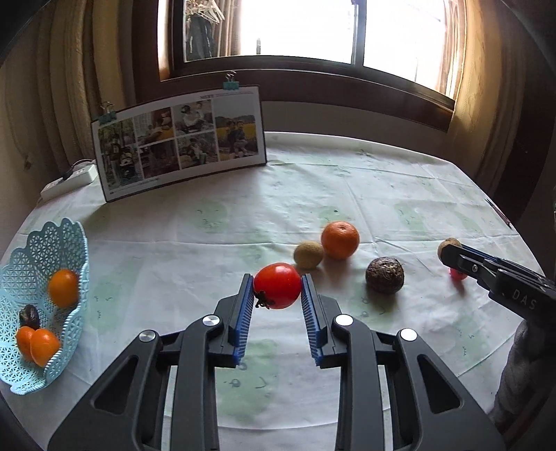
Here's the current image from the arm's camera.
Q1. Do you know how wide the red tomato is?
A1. 26 millimeters.

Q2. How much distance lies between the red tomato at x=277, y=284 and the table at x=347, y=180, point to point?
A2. 271 millimeters.

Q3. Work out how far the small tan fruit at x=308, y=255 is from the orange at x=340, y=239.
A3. 34 millimeters.

